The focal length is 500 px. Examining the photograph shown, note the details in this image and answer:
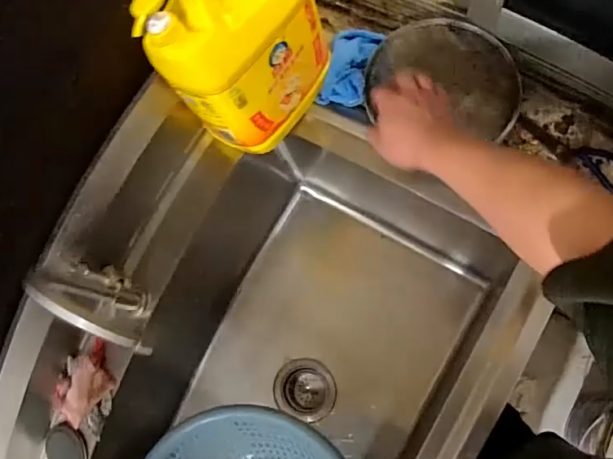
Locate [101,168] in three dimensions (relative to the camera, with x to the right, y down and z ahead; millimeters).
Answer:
(-265, -82, 600)

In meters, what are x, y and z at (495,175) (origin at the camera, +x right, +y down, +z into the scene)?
(0.156, -0.048, 0.399)

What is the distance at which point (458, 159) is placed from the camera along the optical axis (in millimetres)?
449

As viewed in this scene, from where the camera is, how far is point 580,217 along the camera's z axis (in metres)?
0.308

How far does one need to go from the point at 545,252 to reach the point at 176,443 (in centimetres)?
53.3

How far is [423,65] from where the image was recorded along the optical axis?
27.08 inches

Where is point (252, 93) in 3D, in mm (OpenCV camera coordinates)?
(-69, -157, 568)

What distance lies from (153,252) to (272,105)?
266 mm

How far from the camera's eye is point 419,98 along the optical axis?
0.528 meters

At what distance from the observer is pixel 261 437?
638mm

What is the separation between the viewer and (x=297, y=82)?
63.0 centimetres

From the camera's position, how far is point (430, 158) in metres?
0.486

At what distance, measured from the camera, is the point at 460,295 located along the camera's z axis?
1.113 metres

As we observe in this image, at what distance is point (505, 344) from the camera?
56.8 cm
